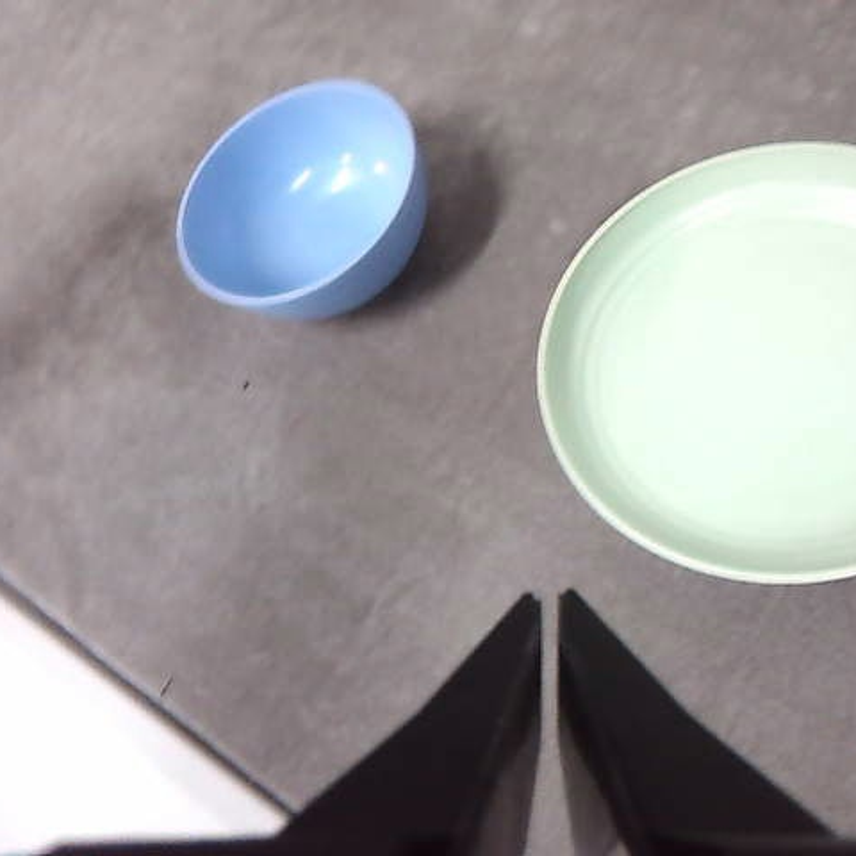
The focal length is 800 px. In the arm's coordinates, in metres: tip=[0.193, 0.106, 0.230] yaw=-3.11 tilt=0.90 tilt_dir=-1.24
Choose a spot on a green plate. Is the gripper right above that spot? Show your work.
Green plate: pixel (799, 343)
Where the gripper would land: (733, 752)
Offset right in the picture ~ 0.045 m
Offset up in the picture ~ 0.164 m
Picture right, in the arm's axes = (cos(yaw), sin(yaw)) = (cos(-3.11), sin(-3.11)) = (-1.000, -0.032)
Picture up, in the arm's axes = (-sin(yaw), cos(yaw)) = (0.032, -1.000)
Move = offset right * picture right + offset up * picture up = 0.045 * (-1.000, -0.032) + 0.164 * (0.032, -1.000) = (-0.040, -0.165) m
Target = tip + move = (0.193, 0.106) + (-0.040, -0.165) = (0.153, -0.059) m
Distance to move = sqrt((-0.040)**2 + (-0.165)**2) = 0.170 m
Lined up (within 0.02 m)? 0.170 >= 0.02, so no
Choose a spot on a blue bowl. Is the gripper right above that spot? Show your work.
Blue bowl: pixel (304, 204)
Where the gripper would land: (733, 752)
Offset right in the picture ~ -0.210 m
Offset up in the picture ~ 0.293 m
Picture right, in the arm's axes = (cos(yaw), sin(yaw)) = (cos(-3.11), sin(-3.11)) = (-1.000, -0.032)
Picture up, in the arm's axes = (-sin(yaw), cos(yaw)) = (0.032, -1.000)
Move = offset right * picture right + offset up * picture up = -0.210 * (-1.000, -0.032) + 0.293 * (0.032, -1.000) = (0.219, -0.286) m
Target = tip + move = (0.193, 0.106) + (0.219, -0.286) = (0.412, -0.180) m
Distance to move = sqrt(0.219**2 + (-0.286)**2) = 0.360 m
Lined up (within 0.02 m)? 0.360 >= 0.02, so no
